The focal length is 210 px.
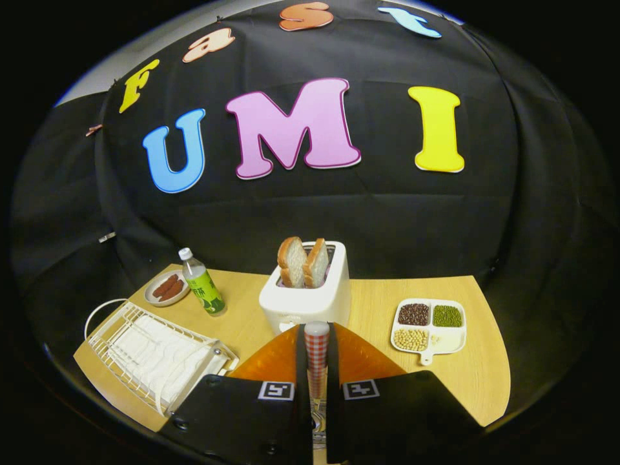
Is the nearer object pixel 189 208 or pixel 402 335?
pixel 402 335

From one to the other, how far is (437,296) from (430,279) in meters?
0.070

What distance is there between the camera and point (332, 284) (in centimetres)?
30.9

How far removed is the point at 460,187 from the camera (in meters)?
0.492

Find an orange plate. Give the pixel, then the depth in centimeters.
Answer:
(365, 358), 8.7 centimeters

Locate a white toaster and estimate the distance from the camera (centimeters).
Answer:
(307, 294), 29.5 centimeters

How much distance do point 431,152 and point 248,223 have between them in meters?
0.588

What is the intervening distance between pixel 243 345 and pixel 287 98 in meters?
0.703

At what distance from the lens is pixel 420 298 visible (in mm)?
418

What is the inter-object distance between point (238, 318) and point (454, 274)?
717 millimetres

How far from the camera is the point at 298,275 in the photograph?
363mm

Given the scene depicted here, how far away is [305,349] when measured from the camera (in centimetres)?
10.1

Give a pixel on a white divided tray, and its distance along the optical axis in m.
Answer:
[429, 326], 0.318 m

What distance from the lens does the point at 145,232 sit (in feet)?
2.590

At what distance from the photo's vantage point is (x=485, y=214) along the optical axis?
1.663ft

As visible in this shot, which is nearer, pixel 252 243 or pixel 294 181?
pixel 294 181

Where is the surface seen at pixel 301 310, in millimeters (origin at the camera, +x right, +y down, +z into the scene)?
(-13, 124, 277)

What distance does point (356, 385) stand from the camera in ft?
0.198

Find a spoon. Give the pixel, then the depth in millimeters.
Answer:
[316,349], 98 millimeters

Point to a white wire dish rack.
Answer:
[148,352]

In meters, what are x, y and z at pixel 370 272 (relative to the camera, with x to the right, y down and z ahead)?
(0.195, 0.149, 0.653)

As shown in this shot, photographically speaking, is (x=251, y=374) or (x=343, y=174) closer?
(x=251, y=374)

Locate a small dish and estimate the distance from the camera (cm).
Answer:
[167,288], 57.6 cm
